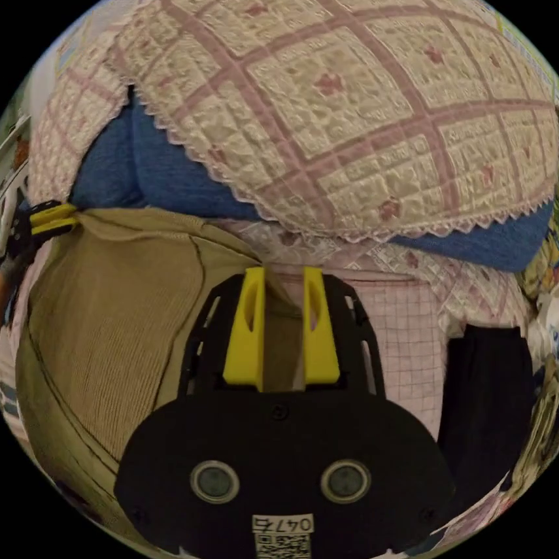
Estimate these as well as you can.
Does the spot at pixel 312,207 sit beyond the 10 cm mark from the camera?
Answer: Yes
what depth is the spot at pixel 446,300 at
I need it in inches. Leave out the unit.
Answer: 9.5
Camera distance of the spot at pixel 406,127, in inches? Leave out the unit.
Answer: 5.1
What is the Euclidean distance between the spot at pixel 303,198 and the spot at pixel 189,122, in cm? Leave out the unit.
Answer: 18.7
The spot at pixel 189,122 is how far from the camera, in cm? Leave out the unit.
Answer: 17.2
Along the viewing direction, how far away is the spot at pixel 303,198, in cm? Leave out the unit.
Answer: 22.1
